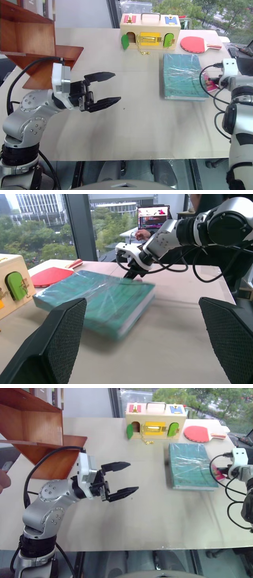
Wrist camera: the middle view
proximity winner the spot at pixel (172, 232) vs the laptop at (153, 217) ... The spot at pixel (172, 232)
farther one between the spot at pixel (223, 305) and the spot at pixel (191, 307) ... The spot at pixel (191, 307)
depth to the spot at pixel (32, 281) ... 0.531 metres
